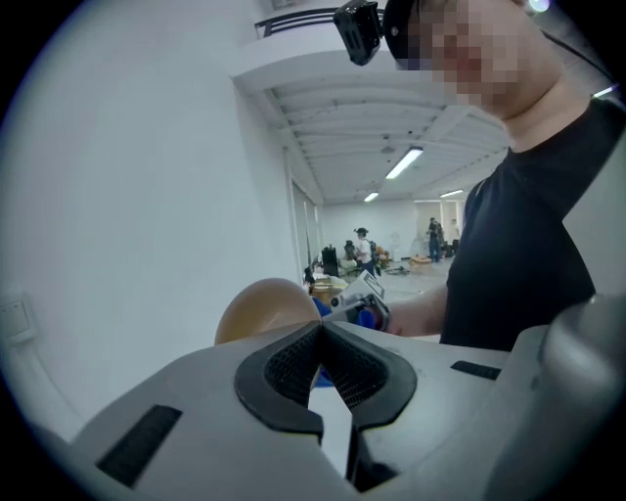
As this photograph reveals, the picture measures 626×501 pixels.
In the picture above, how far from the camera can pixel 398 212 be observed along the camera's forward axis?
15.267ft

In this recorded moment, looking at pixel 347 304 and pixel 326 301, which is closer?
pixel 347 304

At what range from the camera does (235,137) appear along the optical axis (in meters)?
0.677

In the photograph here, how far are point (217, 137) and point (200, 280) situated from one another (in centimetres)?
67.9

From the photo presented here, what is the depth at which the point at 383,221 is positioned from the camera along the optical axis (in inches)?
186.64

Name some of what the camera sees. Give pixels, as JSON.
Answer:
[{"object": "bowl", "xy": [257, 307]}]

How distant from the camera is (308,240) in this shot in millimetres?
3744

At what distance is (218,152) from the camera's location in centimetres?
56.4

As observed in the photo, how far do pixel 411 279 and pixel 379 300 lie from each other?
4.375 metres

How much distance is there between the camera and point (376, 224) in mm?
4781

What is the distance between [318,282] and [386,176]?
2.412m

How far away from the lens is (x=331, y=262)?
4004mm

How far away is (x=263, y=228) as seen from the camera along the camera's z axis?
3.407ft

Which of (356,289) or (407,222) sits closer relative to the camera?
(356,289)

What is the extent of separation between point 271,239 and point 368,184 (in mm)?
3881

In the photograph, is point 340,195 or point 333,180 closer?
point 333,180

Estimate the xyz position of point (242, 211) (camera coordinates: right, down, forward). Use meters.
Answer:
(-0.428, -0.214, 0.781)

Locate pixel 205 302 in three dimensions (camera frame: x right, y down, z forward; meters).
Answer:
(-0.435, 0.212, 0.481)
